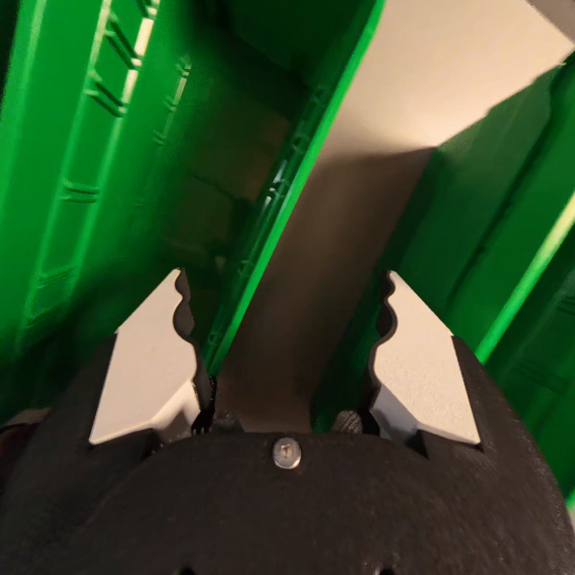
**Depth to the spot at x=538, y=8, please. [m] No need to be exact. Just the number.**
0.18

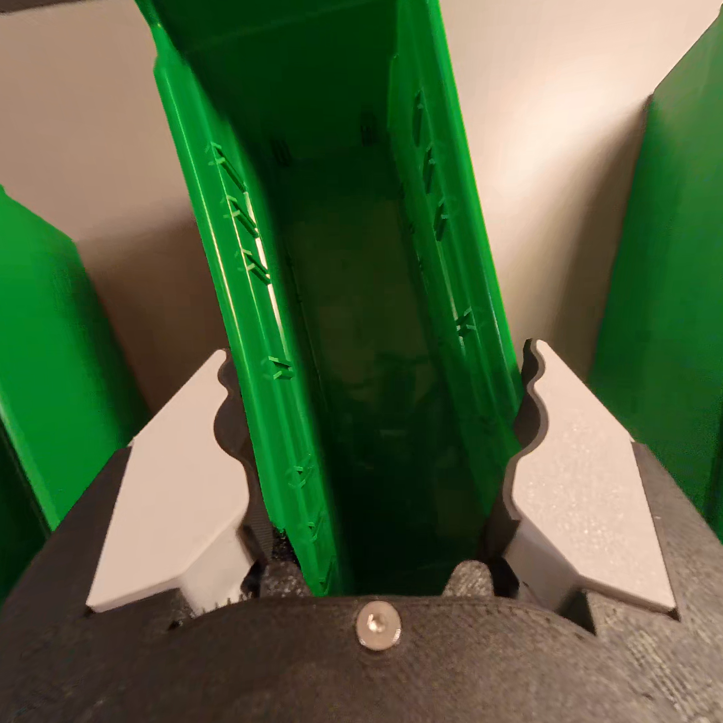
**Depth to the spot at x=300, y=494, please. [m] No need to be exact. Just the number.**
0.15

